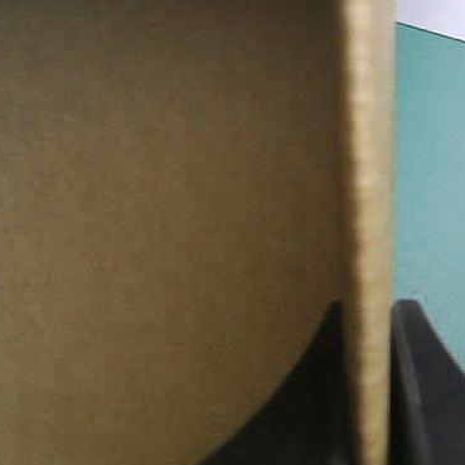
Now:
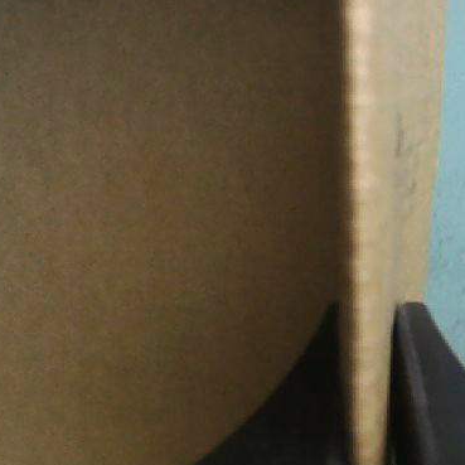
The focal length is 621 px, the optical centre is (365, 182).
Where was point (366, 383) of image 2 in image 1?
moved
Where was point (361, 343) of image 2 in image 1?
moved
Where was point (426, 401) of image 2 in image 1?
on the gripper
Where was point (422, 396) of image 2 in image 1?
on the gripper
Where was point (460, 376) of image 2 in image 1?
on the gripper
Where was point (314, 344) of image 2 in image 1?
on the gripper
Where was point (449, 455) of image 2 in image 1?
on the gripper
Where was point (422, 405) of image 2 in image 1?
on the gripper
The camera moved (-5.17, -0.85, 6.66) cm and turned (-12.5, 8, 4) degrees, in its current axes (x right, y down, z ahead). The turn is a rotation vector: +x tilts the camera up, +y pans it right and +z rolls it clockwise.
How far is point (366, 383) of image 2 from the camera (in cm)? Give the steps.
Same point in image 1: it moved, so can't triangulate
Depth ≈ 8.1 cm
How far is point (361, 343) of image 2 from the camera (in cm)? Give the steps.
Same point in image 1: it moved, so can't triangulate
Depth ≈ 8.0 cm
